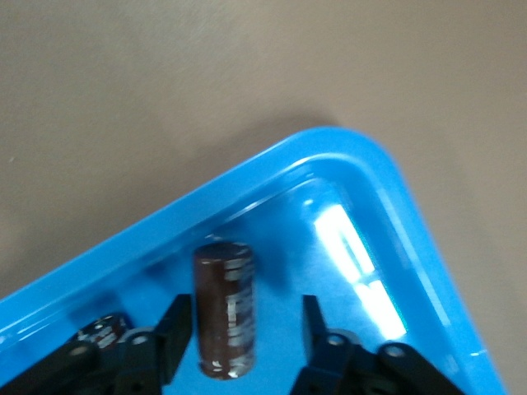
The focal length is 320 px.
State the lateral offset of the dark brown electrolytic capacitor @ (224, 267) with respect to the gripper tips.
0.007 m left

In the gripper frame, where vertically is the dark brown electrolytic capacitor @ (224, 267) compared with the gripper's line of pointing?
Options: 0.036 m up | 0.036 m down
0.036 m up

